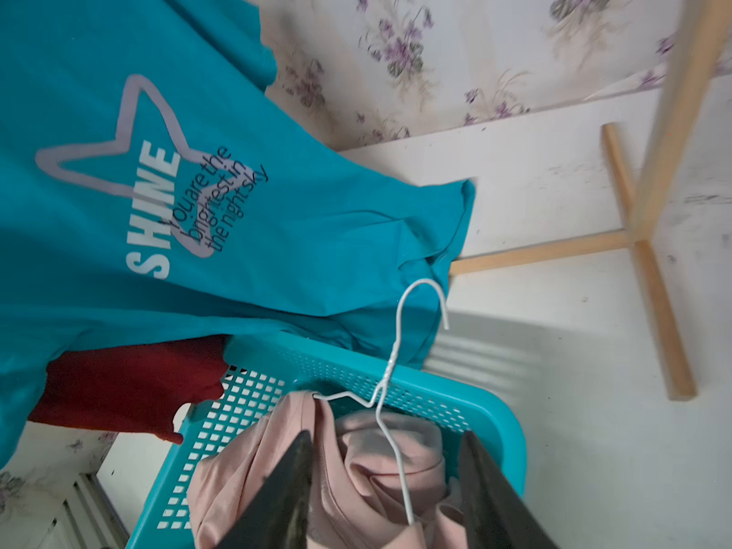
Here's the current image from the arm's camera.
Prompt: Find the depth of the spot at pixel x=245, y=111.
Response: 0.375 m.

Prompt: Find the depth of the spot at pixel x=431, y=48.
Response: 0.442 m.

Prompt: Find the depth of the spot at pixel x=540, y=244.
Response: 0.334 m.

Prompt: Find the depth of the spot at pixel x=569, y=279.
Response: 0.301 m.

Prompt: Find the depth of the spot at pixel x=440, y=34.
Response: 0.422 m.

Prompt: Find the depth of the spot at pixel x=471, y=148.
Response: 0.454 m.

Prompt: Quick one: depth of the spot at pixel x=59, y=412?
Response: 0.269 m.

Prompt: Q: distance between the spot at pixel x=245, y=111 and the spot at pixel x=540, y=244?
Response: 0.373 m.

